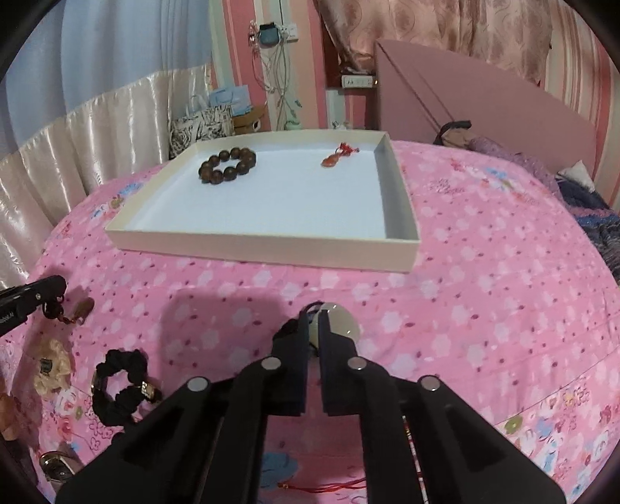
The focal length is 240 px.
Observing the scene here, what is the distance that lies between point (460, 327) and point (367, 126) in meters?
1.171

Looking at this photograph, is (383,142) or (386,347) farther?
(383,142)

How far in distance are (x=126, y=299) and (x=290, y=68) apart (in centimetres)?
114.9

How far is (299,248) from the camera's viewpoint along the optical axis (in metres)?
0.176

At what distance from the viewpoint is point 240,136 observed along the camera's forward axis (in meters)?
0.347

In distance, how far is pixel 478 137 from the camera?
2.459 feet

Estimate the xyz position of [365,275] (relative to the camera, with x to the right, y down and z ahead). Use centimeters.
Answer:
(4.2, 1.6, 18.1)

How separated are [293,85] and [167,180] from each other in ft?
3.076

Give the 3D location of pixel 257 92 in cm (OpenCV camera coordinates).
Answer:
(-25.9, -79.2, 95.8)

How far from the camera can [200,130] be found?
0.696 meters

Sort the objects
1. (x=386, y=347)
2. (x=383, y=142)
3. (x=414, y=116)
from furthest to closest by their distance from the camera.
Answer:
(x=414, y=116), (x=383, y=142), (x=386, y=347)

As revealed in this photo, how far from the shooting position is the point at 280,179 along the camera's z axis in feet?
0.958

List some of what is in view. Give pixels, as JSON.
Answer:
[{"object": "black scrunchie", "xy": [116, 380]}, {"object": "thin red cord", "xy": [333, 487]}, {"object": "pale round stone", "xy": [341, 323]}, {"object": "brownish pendant", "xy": [83, 308]}, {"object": "cream scrunchie", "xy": [56, 369]}]

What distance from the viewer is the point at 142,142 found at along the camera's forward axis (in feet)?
1.761

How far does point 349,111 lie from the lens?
102.2 centimetres

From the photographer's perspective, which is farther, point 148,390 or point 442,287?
point 442,287

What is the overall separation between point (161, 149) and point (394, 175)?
0.692m

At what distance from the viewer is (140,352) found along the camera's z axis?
0.429 feet
